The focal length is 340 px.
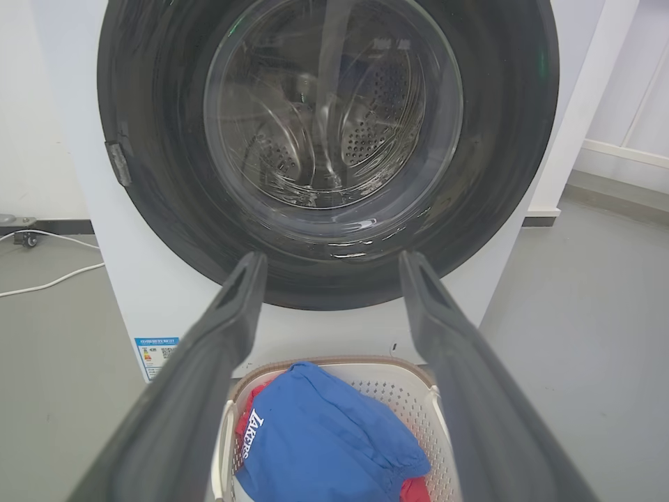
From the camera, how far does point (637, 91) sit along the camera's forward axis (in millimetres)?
1396

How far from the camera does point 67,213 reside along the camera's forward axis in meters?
1.003

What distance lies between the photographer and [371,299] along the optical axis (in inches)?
19.29

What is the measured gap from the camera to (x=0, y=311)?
0.766 m

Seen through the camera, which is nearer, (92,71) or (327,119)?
(92,71)

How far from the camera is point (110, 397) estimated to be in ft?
2.011

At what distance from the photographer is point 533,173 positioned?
1.332ft

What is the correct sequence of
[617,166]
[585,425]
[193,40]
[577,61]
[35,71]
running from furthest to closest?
[617,166] > [35,71] > [585,425] > [577,61] > [193,40]

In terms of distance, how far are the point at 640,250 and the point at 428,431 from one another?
117.1 cm

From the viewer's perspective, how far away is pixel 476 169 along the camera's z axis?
416 mm

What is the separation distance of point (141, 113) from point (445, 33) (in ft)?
1.062

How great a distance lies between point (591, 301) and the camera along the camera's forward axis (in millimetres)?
926

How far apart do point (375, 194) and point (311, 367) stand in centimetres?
26.8

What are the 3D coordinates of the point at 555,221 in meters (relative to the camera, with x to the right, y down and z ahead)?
(0.863, -0.116, 1.312)

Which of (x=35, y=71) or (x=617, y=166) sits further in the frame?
(x=617, y=166)

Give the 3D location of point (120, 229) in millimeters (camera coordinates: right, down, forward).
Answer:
(-273, -28, 434)

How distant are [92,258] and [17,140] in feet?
1.189
